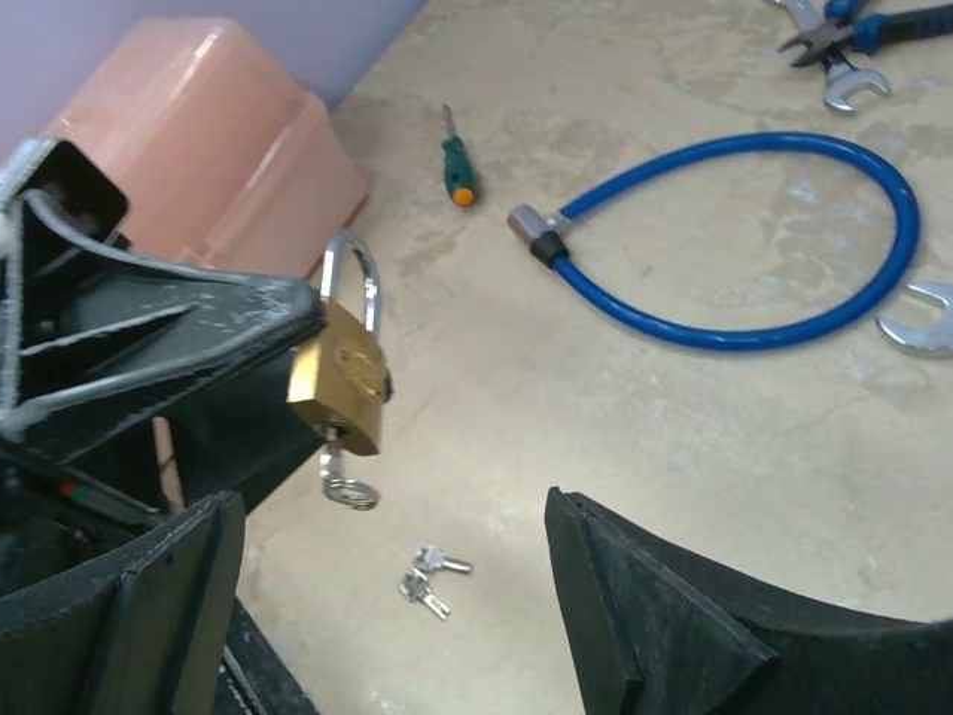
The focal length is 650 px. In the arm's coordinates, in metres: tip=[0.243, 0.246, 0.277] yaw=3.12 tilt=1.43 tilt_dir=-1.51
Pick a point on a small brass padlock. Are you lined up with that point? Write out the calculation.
Small brass padlock: pixel (338, 383)
Where the gripper would land if lowered vertically: (650, 658)
Error right in the image ≈ -0.014 m
Error up in the image ≈ 0.028 m
Image right, in the arm's axes = (cos(yaw), sin(yaw)) = (cos(3.12), sin(3.12)) = (-1.000, 0.022)
Image up, in the arm's axes = (-sin(yaw), cos(yaw)) = (-0.022, -1.000)
Move = error right · image right + error up · image up = -0.014 · (-1.000, 0.022) + 0.028 · (-0.022, -1.000) = (0.013, -0.028) m
New position = tip + move = (0.243, 0.246) + (0.013, -0.028) = (0.256, 0.218) m
Length of the move = √(0.013² + (-0.028)²) = 0.031 m
Lined up (within 0.02 m)? 0.031 ≥ 0.02, so no
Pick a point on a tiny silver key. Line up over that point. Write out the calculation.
Tiny silver key: pixel (417, 592)
Where the gripper would land if lowered vertically: (650, 658)
Error right in the image ≈ -0.137 m
Error up in the image ≈ 0.053 m
Image right, in the arm's axes = (cos(yaw), sin(yaw)) = (cos(3.12), sin(3.12)) = (-1.000, 0.022)
Image up, in the arm's axes = (-sin(yaw), cos(yaw)) = (-0.022, -1.000)
Move = error right · image right + error up · image up = -0.137 · (-1.000, 0.022) + 0.053 · (-0.022, -1.000) = (0.136, -0.056) m
New position = tip + move = (0.243, 0.246) + (0.136, -0.056) = (0.379, 0.190) m
Length of the move = √(0.136² + (-0.056)²) = 0.147 m
Already lined up (within 0.02 m)? 0.147 ≥ 0.02, so no
